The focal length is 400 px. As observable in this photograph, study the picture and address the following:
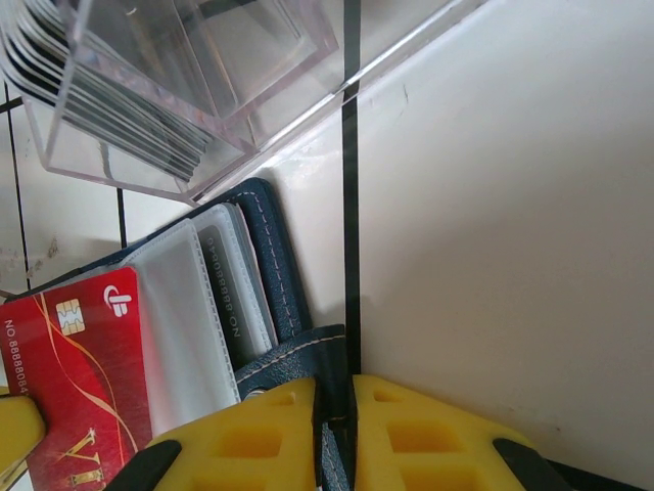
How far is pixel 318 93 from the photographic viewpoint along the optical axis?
3.62 inches

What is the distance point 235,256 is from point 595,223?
78 mm

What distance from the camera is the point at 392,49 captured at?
0.081m

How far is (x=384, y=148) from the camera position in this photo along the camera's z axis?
8.4 cm

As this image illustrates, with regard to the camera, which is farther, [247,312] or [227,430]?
[247,312]

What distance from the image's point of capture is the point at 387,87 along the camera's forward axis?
82 millimetres

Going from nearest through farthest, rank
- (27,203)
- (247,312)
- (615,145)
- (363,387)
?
(615,145), (363,387), (247,312), (27,203)

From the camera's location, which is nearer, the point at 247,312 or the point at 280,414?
the point at 280,414

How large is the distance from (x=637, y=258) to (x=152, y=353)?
0.123 metres

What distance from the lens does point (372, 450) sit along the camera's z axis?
0.201 ft

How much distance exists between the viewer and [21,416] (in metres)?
0.130

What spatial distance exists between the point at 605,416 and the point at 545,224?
0.110 ft

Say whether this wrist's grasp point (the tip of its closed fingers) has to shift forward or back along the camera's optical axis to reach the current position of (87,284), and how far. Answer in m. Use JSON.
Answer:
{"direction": "forward", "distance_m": 0.038}

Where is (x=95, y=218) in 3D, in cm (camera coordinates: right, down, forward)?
(-9.2, -1.3, 16.0)

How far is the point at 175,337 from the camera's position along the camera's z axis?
117 millimetres

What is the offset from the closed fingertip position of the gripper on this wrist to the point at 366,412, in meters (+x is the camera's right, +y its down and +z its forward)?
(0.005, -0.005, -0.021)

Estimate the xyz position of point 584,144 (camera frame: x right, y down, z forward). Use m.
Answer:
(0.041, -0.017, 0.064)

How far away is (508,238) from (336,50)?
5.3 centimetres

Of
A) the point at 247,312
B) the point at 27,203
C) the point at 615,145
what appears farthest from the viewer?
the point at 27,203

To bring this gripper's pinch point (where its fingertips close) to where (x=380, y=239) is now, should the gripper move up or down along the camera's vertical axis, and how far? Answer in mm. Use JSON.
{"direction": "up", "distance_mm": 37}

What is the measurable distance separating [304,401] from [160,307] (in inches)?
2.49

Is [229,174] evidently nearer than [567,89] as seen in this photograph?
No

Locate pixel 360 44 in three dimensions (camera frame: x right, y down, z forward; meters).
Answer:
(0.007, -0.043, 0.084)

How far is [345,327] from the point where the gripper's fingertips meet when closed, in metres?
0.016

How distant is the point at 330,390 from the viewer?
9.2 centimetres

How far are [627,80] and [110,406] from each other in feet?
0.506

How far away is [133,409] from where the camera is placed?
0.417 ft
